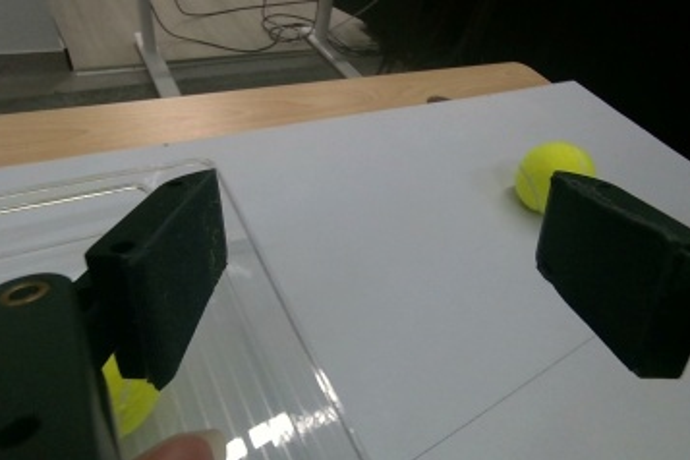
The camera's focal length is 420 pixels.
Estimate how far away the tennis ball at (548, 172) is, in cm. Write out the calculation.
Real size ≈ 6.5 cm
Edges: (519, 194), (581, 148)
Size in pixels = √((581 − 519)² + (194 − 148)²) = 77 px
Distance from the camera = focal length × real size ÷ size in pixels = 420 × 6.5 ÷ 77 = 35.5 cm
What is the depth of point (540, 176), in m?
0.365
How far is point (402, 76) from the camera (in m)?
0.584
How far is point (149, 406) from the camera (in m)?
0.193
